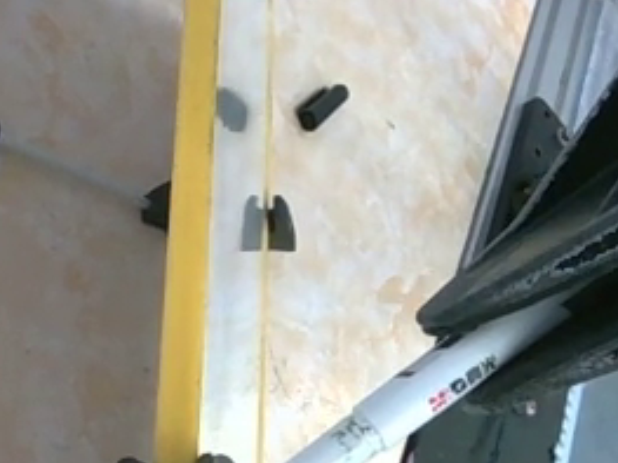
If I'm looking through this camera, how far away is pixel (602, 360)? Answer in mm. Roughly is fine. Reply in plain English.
Somewhere near 179 millimetres.
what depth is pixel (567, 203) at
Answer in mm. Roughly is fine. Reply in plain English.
202 millimetres or so.
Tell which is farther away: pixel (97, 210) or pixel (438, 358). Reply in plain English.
Pixel (97, 210) is further.
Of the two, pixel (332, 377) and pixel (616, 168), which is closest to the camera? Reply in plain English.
The nearer one is pixel (616, 168).
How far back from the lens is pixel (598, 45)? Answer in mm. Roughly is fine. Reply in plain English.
Somewhere near 868 millimetres.
